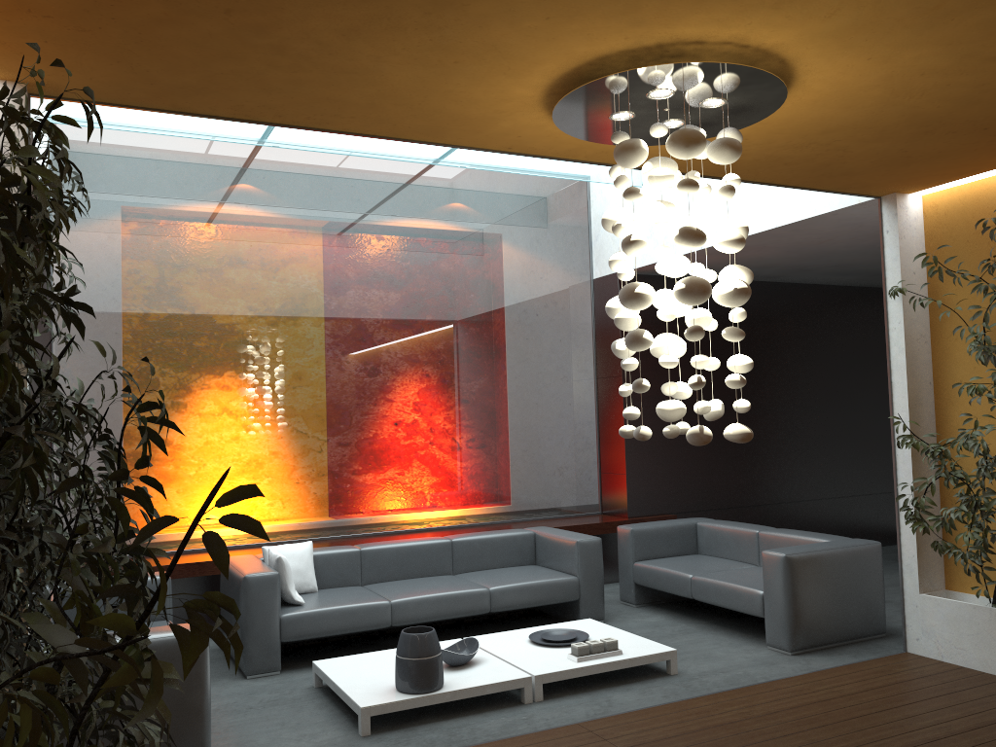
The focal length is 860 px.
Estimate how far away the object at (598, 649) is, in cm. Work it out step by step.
Edge pixels: (569, 654), (618, 645)
Physical span ≈ 30.4 cm
Apparent span = √((618 - 569)² + (654 - 645)²) = 50 px
Depth = focal length · physical span / apparent span = 860 · 30.4 / 50 = 522.9 cm
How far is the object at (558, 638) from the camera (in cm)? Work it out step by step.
Edge pixels: (528, 637), (589, 637)
Physical span ≈ 39.6 cm
Apparent span = 589 - 528 = 61 px
Depth = focal length · physical span / apparent span = 860 · 39.6 / 61 = 558.3 cm
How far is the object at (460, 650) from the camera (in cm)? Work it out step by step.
Edge pixels: (443, 661), (478, 642)
Physical span ≈ 23.9 cm
Apparent span = √((478 - 443)² + (661 - 642)²) = 40 px
Depth = focal length · physical span / apparent span = 860 · 23.9 / 40 = 513.9 cm
